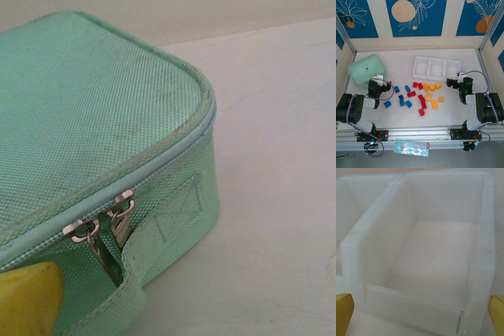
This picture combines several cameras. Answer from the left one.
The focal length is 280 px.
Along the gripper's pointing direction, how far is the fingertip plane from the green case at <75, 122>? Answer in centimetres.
roughly 5.7cm
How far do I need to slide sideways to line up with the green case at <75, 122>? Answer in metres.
0.058m left
